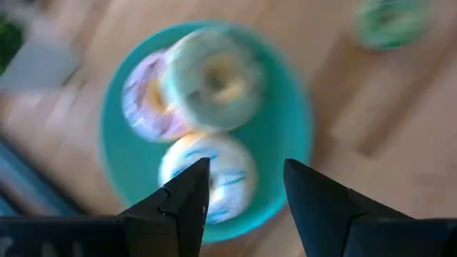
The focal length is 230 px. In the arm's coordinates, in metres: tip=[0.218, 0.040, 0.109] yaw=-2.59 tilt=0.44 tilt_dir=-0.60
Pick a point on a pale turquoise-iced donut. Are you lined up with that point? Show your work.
Pale turquoise-iced donut: pixel (213, 76)
Where the gripper would land: (263, 157)
Offset right in the picture ~ -0.036 m
Offset up in the picture ~ 0.067 m
Picture right, in the arm's axes = (cos(yaw), sin(yaw)) = (cos(-2.59), sin(-2.59)) = (-0.852, -0.524)
Picture up, in the arm's axes = (-sin(yaw), cos(yaw)) = (0.524, -0.852)
Move = offset right * picture right + offset up * picture up = -0.036 * (-0.852, -0.524) + 0.067 * (0.524, -0.852) = (0.066, -0.038) m
Target = tip + move = (0.218, 0.040) + (0.066, -0.038) = (0.284, 0.002) m
Distance to move = sqrt(0.066**2 + (-0.038)**2) = 0.076 m
Lined up (within 0.02 m)? 0.076 >= 0.02, so no
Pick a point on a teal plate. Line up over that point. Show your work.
Teal plate: pixel (275, 135)
Where the gripper would land: (263, 157)
Offset right in the picture ~ 0.010 m
Offset up in the picture ~ 0.021 m
Picture right, in the arm's axes = (cos(yaw), sin(yaw)) = (cos(-2.59), sin(-2.59)) = (-0.852, -0.524)
Picture up, in the arm's axes = (-sin(yaw), cos(yaw)) = (0.524, -0.852)
Move = offset right * picture right + offset up * picture up = 0.010 * (-0.852, -0.524) + 0.021 * (0.524, -0.852) = (0.002, -0.023) m
Target = tip + move = (0.218, 0.040) + (0.002, -0.023) = (0.220, 0.017) m
Distance to move = sqrt(0.002**2 + (-0.023)**2) = 0.023 m
Lined up before the move (within 0.02 m)? 0.023 >= 0.02, so no
